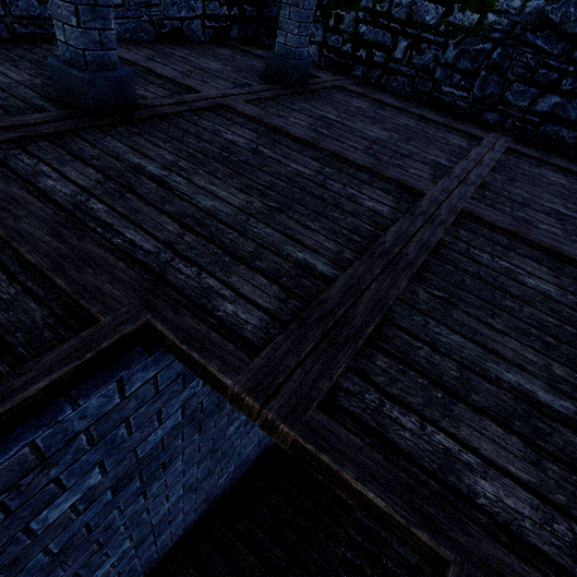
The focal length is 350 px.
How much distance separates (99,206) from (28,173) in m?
0.63

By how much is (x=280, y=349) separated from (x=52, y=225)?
4.96ft

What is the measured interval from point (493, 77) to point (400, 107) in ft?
5.43

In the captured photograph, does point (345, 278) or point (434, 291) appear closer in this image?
point (345, 278)

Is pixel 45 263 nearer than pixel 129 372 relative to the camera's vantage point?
No

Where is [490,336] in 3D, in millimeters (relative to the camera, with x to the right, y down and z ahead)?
(1191, 284, 2090)

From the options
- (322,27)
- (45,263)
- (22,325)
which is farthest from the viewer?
(322,27)

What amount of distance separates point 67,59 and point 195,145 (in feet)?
4.29

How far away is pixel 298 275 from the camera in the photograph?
7.06ft

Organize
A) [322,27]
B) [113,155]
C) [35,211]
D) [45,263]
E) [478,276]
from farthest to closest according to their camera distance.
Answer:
[322,27]
[113,155]
[478,276]
[35,211]
[45,263]

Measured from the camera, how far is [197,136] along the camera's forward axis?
11.3 feet

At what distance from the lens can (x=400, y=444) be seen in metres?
1.47

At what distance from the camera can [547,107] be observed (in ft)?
18.6

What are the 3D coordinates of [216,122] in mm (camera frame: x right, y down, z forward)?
(-793, -1821, 3827)

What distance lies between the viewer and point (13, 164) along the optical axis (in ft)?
7.97

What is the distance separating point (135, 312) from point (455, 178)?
365 cm

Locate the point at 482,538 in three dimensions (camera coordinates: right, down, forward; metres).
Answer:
(0.68, 0.87, 1.23)

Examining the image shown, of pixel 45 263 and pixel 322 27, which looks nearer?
pixel 45 263

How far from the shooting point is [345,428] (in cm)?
147

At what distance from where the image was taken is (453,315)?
85.2 inches

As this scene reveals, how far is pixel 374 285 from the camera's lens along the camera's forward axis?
85.7 inches

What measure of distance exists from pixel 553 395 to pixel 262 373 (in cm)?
154

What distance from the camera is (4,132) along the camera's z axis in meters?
2.67
